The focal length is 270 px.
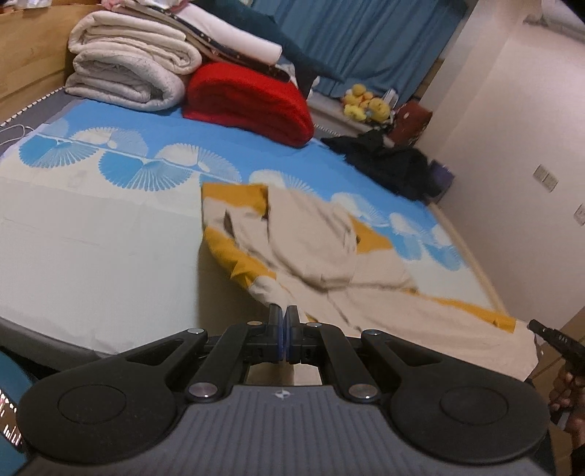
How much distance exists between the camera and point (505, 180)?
1273 millimetres

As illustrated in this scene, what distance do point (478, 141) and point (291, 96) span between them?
4.648ft

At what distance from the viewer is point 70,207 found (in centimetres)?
44.9

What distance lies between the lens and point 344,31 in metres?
1.695

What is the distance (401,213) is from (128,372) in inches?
50.78

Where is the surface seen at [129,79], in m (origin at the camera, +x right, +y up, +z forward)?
(-0.612, 0.644, 0.793)

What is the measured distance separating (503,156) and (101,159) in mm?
2067

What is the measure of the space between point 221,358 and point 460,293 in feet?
3.636

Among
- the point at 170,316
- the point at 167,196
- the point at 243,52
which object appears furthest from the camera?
the point at 243,52

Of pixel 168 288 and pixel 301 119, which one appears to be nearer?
pixel 168 288

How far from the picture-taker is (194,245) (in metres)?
0.546

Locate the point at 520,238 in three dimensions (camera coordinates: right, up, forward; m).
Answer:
(1.359, 0.038, 1.146)

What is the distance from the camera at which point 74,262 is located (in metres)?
0.381

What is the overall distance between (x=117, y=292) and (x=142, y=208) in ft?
0.741

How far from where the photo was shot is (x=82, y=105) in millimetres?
735

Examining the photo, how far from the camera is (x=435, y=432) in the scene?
0.041m

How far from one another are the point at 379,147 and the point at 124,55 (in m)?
1.367

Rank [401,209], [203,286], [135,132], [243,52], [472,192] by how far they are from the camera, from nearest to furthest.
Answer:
[203,286] → [135,132] → [243,52] → [401,209] → [472,192]

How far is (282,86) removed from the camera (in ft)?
3.377

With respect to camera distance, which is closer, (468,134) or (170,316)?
(170,316)

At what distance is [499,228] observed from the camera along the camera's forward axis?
1.300m

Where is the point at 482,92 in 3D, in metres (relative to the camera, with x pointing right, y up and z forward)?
(1.475, 1.140, 1.414)
